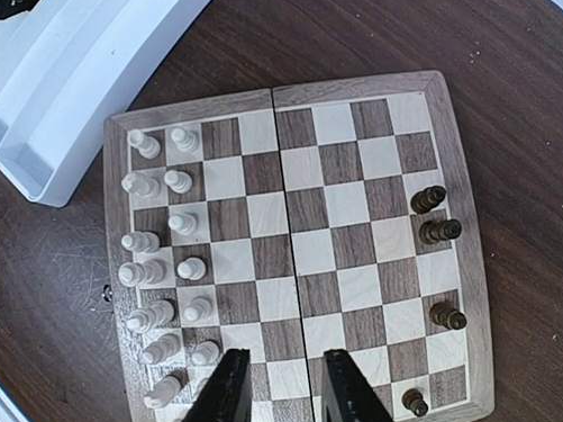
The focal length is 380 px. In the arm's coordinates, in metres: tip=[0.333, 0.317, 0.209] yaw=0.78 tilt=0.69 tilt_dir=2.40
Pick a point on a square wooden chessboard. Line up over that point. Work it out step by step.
Square wooden chessboard: at (308, 172)
Going straight down, the gripper lands at: (296, 306)
Offset right in the picture ~ 0.012 m
Offset up in the picture ~ 0.096 m
Picture right, in the arm's axes = (cos(yaw), sin(yaw)) = (cos(0.78), sin(0.78)) = (0.711, 0.703)
Picture up, in the arm's axes = (-sin(yaw), cos(yaw)) = (-0.703, 0.711)
Move = offset right * picture right + offset up * picture up = 0.012 * (0.711, 0.703) + 0.096 * (-0.703, 0.711) = (-0.059, 0.077) m
Goal = tip + move = (0.333, 0.317) + (-0.059, 0.077) = (0.274, 0.394) m
Length of the move = sqrt((-0.059)**2 + 0.077**2) = 0.097 m
Already lined up (within 0.02 m)? 0.097 >= 0.02, so no
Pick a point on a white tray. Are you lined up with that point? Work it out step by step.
White tray: at (41, 141)
Going straight down, the gripper lands at: (296, 306)
Offset right in the picture ~ -0.242 m
Offset up in the picture ~ 0.139 m
Picture right, in the arm's axes = (cos(yaw), sin(yaw)) = (cos(0.78), sin(0.78)) = (0.711, 0.703)
Picture up, in the arm's axes = (-sin(yaw), cos(yaw)) = (-0.703, 0.711)
Move = offset right * picture right + offset up * picture up = -0.242 * (0.711, 0.703) + 0.139 * (-0.703, 0.711) = (-0.270, -0.071) m
Goal = tip + move = (0.333, 0.317) + (-0.270, -0.071) = (0.063, 0.246) m
Length of the move = sqrt((-0.270)**2 + (-0.071)**2) = 0.279 m
Lined up (within 0.02 m)? 0.279 >= 0.02, so no
